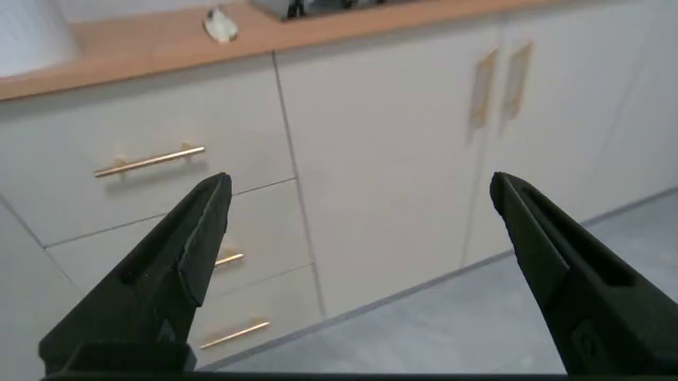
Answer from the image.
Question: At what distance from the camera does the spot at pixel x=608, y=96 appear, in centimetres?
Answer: 86.7 centimetres

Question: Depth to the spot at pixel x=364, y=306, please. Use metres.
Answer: 0.967 metres

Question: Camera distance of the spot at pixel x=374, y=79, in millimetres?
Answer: 579 millimetres

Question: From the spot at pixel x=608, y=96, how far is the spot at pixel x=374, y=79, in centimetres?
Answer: 68.6 centimetres

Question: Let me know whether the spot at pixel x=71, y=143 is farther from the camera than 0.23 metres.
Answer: yep

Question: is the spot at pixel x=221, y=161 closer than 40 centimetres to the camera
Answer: nope

